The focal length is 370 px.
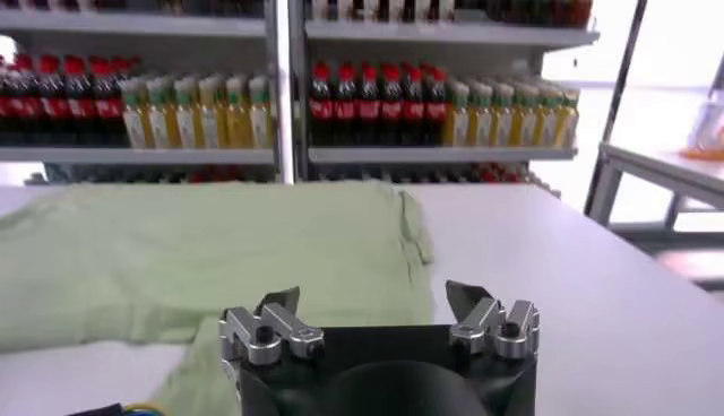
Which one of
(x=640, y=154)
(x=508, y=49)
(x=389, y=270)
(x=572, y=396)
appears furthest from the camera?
(x=508, y=49)

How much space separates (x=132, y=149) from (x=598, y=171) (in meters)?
1.44

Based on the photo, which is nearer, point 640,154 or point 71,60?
point 640,154

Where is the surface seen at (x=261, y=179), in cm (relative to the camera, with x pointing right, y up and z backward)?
(-37.7, 10.9, -133.9)

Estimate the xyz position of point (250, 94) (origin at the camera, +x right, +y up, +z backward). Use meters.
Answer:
(-0.353, 0.351, -1.129)

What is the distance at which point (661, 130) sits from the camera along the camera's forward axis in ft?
6.30

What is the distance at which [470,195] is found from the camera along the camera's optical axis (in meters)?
0.64

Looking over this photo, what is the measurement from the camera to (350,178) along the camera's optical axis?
1.38 meters

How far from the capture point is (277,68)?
95.7 cm

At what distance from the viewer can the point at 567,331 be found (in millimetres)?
330

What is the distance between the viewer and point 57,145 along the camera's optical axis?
1090 mm

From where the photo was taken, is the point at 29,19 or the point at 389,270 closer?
the point at 389,270

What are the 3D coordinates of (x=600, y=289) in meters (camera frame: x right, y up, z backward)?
(0.248, -0.085, -0.390)

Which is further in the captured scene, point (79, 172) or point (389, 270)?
point (79, 172)

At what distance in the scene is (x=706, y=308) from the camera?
365 mm

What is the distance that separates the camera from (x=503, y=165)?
141.1 centimetres

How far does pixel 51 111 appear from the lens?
105.0 centimetres

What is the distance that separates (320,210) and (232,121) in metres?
0.71

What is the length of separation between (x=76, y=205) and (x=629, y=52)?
4.430 ft

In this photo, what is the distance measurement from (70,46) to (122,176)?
47.4 cm

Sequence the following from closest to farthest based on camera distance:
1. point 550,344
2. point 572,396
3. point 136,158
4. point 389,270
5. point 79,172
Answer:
point 572,396 → point 550,344 → point 389,270 → point 136,158 → point 79,172

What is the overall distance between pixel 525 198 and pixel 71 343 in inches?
24.49

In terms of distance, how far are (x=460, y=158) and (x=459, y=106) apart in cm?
16.3
